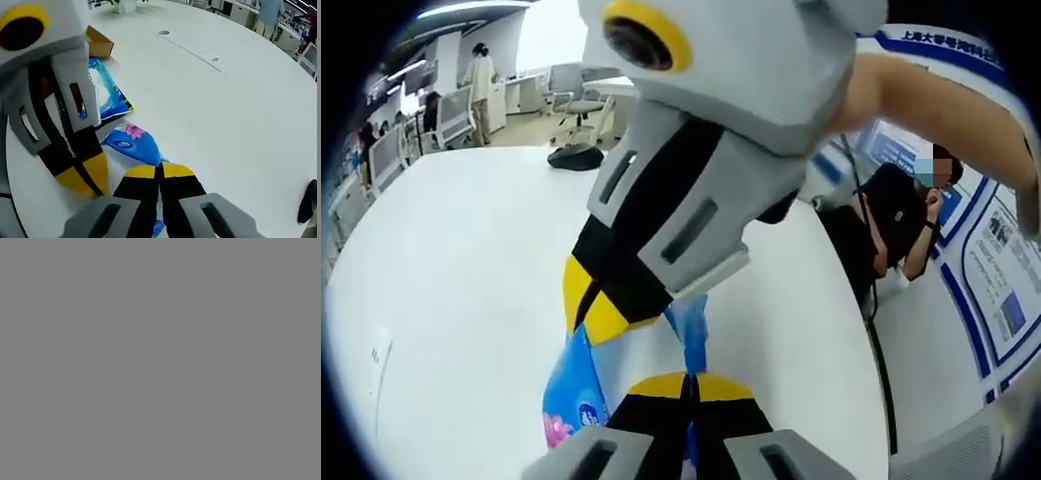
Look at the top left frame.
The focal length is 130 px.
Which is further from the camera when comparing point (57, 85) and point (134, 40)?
point (134, 40)

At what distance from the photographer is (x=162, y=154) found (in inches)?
7.28

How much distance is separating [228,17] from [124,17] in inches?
171.71

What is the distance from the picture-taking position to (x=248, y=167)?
166 millimetres

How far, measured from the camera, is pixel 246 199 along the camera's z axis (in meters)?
0.14

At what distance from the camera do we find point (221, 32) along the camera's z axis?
428mm

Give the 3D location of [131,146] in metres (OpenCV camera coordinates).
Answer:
(-0.028, 0.030, 0.139)

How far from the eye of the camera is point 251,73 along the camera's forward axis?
11.25 inches

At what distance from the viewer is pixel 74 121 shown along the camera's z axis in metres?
0.08

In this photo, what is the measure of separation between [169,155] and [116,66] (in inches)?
9.26

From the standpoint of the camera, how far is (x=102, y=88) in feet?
0.66

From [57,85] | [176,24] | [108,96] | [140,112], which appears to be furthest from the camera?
[176,24]

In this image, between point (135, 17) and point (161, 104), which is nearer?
point (161, 104)

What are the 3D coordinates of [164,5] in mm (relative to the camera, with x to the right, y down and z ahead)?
(43, -804, 702)

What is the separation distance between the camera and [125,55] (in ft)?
1.03

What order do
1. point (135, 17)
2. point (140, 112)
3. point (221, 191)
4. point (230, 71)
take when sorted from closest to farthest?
point (221, 191) < point (140, 112) < point (230, 71) < point (135, 17)

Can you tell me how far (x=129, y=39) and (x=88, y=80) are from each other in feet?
1.19

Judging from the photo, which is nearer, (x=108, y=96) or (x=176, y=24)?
(x=108, y=96)

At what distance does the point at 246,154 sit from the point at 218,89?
14.2 centimetres

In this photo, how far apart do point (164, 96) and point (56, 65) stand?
0.19 m

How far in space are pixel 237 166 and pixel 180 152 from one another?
0.09m

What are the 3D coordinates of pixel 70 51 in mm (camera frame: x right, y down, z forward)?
(-61, -44, 69)

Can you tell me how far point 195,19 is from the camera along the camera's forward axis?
0.50 metres
